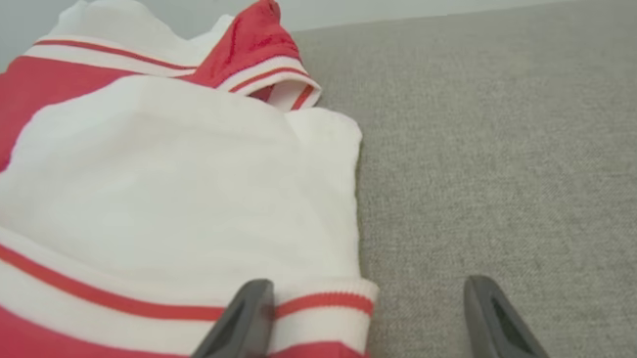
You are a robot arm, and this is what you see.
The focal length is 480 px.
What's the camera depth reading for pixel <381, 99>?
Pixel <381, 99> has a depth from the camera of 23.0 centimetres.
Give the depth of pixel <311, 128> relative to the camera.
The camera depth at pixel <311, 128> is 20.1 centimetres.
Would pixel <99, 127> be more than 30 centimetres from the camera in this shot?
Nope.
